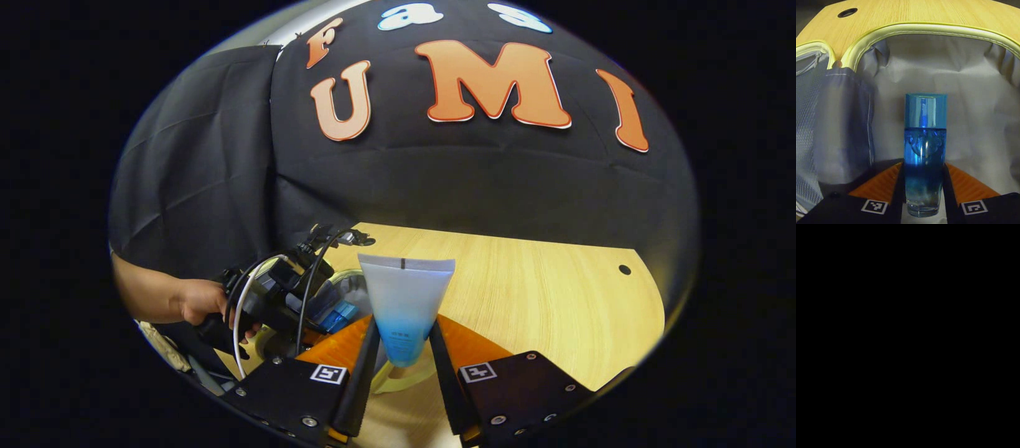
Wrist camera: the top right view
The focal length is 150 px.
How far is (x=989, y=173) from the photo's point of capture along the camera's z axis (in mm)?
139

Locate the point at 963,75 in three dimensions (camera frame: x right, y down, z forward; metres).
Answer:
(0.074, -0.055, 0.174)

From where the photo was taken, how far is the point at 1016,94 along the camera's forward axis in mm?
153

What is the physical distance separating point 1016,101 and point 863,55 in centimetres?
20.8

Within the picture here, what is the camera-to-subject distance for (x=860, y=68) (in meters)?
0.144

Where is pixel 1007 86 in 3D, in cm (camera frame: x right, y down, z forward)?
(14.0, -4.0, 16.0)

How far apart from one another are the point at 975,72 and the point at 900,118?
0.123m

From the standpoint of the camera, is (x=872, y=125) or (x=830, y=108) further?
(x=872, y=125)

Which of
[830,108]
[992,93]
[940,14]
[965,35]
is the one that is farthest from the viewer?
[940,14]

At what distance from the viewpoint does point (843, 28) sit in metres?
0.229

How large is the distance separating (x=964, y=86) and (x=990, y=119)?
0.060 meters

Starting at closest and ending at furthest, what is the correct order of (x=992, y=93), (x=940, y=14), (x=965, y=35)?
(x=965, y=35), (x=992, y=93), (x=940, y=14)

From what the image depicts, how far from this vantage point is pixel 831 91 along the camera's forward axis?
0.110m

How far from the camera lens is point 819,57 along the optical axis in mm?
148

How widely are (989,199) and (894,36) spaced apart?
0.637 feet

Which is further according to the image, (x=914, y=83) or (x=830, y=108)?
(x=914, y=83)

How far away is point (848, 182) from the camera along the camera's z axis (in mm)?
92

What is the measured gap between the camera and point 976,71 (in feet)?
0.565

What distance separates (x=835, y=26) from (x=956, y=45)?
275 mm

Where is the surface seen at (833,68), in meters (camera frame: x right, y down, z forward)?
(-0.073, -0.045, 0.116)

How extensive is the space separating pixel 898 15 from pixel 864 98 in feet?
0.750

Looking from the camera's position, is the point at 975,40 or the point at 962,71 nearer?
the point at 975,40

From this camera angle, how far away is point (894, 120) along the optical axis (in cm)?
16.4
